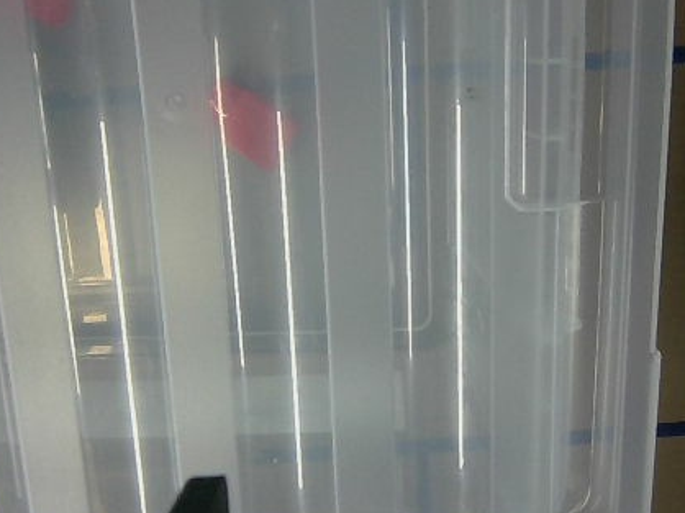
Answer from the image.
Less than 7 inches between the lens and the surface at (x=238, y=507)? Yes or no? no
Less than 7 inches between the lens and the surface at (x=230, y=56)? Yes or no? no
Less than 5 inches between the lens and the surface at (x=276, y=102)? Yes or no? no
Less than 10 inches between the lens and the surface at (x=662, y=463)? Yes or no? no
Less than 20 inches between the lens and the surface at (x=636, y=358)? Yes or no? yes
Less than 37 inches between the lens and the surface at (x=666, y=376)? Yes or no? yes
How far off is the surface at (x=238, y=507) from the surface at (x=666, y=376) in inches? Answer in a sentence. The surface at (x=666, y=376) and the surface at (x=238, y=507) are 11.2 inches apart.
